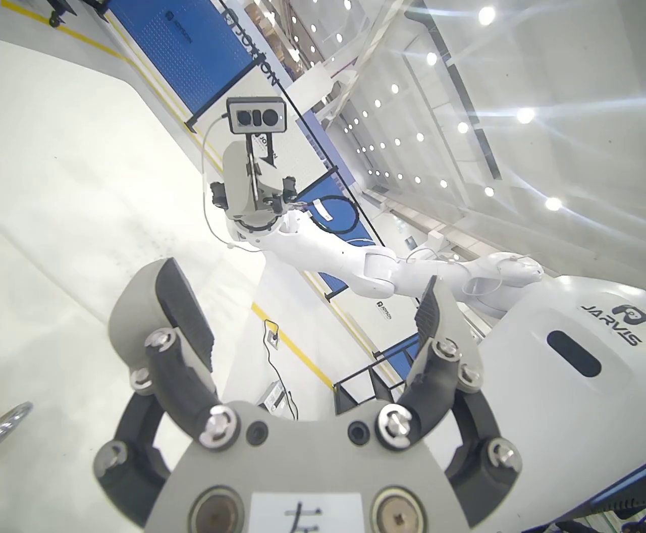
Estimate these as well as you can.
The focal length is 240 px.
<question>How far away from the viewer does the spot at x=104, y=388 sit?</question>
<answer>Approx. 0.22 m.</answer>
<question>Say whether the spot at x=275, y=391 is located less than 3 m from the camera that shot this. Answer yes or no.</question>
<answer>Yes.</answer>
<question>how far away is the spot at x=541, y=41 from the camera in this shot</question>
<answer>Approx. 2.37 m.</answer>
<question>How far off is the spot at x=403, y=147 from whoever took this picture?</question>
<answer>Approx. 5.84 m.</answer>
